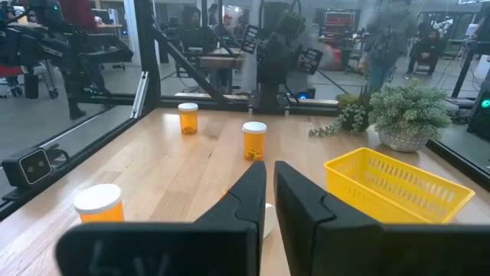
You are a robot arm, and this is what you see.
sideways + vertical offset from gripper axis to the basket at [399, 194] right by 22.6 centimetres, down by 15.8 centimetres
what's the forward distance to the white cap at [96, 199] from the fingertips along the gripper's axis 11.9 centimetres
Compute the x-y correction (gripper frame, no approach) needed to point the gripper at the white cap at [96, 199]. left by 16.3 centimetres, down by 9.3 centimetres
How far ahead of the fingertips is the basket at [399, 194], measured along the gripper's pointing direction? 22.7 centimetres
